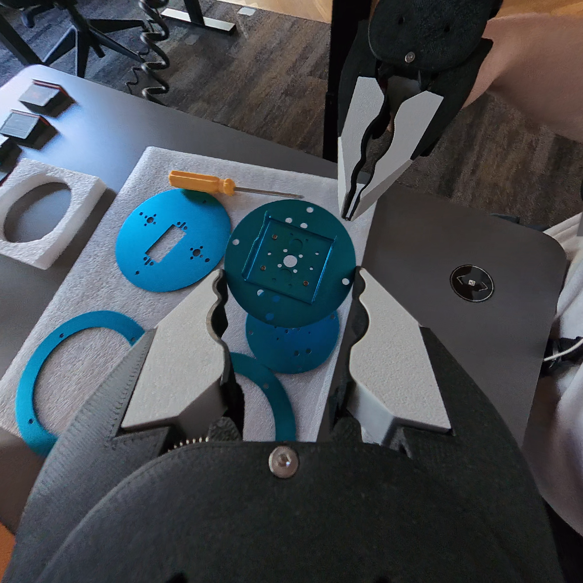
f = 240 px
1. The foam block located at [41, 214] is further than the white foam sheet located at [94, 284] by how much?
0.039 m
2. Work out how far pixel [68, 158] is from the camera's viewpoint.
0.309 m
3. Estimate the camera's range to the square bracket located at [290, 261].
0.148 m
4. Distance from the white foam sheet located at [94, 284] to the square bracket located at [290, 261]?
0.215 m
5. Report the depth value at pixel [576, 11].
1.365 m
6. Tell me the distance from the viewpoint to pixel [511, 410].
0.180 m
